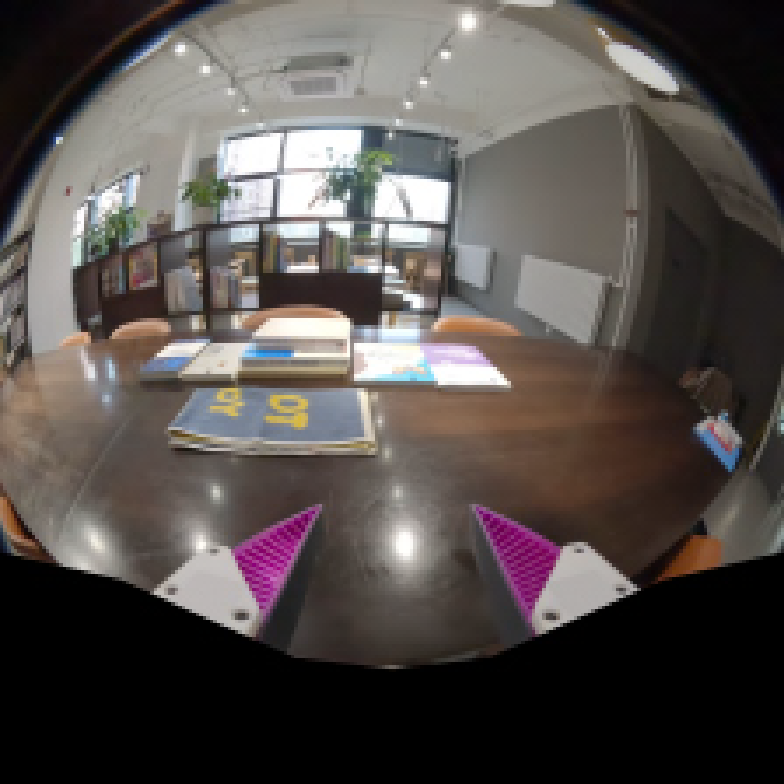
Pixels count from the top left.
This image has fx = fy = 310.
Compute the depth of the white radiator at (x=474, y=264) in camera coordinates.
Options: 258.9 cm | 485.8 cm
485.8 cm
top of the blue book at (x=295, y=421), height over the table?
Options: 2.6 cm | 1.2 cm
2.6 cm
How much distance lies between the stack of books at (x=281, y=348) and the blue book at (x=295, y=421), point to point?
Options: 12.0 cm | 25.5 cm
25.5 cm
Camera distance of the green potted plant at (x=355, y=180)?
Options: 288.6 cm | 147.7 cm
147.7 cm
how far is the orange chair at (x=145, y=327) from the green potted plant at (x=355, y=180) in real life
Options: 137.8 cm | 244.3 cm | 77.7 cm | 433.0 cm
137.8 cm
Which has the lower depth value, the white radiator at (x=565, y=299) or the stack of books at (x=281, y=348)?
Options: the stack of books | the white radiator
the stack of books
